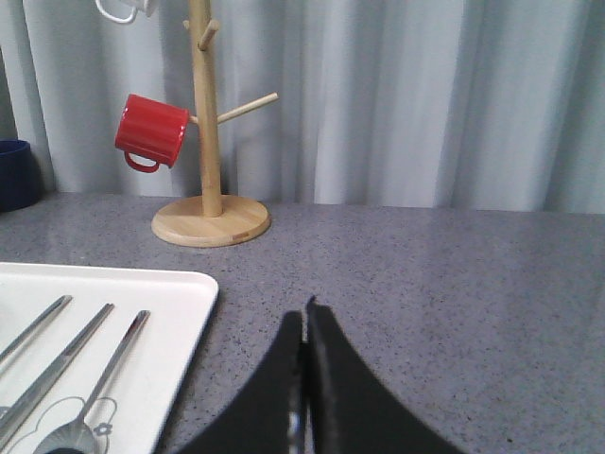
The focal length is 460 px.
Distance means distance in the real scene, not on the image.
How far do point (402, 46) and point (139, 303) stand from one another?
1.463ft

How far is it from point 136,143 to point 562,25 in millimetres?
532

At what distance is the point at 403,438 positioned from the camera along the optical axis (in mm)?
63

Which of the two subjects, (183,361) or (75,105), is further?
(75,105)

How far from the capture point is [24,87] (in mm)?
643

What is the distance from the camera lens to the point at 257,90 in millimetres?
625

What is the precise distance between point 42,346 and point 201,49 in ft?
1.101

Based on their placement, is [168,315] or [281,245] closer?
[168,315]

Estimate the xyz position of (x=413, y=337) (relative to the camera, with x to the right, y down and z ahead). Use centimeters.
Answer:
(9.9, 10.5, 40.6)

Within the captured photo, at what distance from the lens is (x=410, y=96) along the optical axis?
63.1 cm

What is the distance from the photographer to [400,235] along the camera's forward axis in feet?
1.956

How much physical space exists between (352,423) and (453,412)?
301mm

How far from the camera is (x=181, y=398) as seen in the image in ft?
1.103

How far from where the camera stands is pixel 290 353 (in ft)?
0.295

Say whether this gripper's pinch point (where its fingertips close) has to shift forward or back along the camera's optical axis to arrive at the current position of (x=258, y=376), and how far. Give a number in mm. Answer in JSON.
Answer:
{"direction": "back", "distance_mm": 34}

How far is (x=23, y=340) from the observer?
378 mm

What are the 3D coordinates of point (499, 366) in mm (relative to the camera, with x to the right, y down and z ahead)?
(160, 120, 376)

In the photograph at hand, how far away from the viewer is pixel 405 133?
0.653m

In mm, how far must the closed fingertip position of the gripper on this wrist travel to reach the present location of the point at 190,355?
265

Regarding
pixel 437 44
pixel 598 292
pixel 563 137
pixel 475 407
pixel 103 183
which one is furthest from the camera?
pixel 103 183

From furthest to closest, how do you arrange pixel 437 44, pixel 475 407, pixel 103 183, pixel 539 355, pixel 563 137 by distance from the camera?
pixel 103 183 → pixel 563 137 → pixel 437 44 → pixel 539 355 → pixel 475 407

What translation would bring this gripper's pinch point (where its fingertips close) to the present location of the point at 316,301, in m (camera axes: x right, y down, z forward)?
(0.013, 0.051, 0.335)

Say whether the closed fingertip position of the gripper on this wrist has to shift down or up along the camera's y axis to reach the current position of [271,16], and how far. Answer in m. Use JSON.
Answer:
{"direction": "up", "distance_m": 0.284}

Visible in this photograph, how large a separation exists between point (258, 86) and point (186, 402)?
16.63 inches

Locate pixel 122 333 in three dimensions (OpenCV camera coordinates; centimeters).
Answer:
(-15.1, 10.0, 39.9)

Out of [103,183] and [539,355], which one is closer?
[539,355]

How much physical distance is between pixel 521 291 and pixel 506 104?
277 mm
